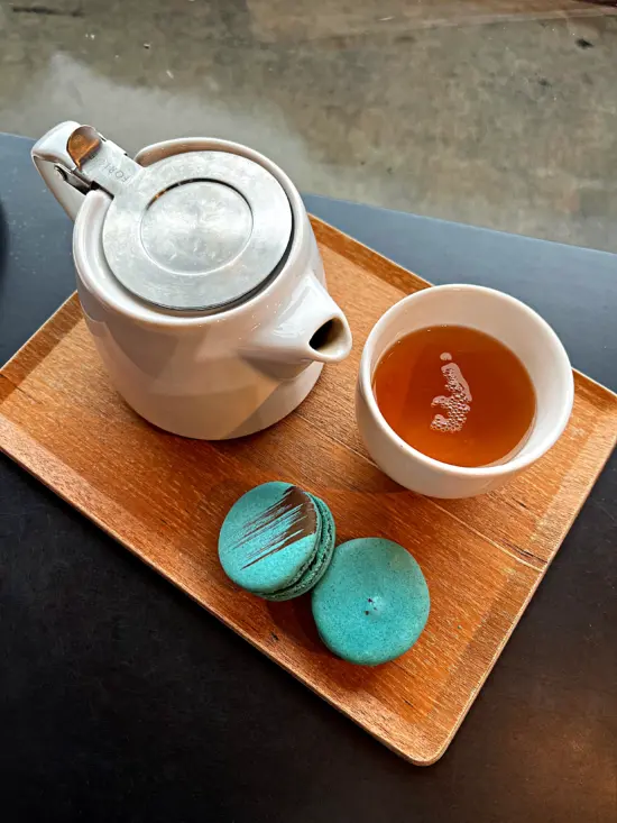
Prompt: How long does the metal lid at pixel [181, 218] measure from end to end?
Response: 101 millimetres

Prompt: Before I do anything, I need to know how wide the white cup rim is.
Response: 81 millimetres

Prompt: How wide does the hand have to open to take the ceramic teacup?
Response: 86 millimetres

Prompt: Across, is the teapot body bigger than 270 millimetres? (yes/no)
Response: no

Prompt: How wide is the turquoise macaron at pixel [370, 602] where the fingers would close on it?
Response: 47 millimetres

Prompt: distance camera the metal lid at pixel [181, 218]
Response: 422 millimetres

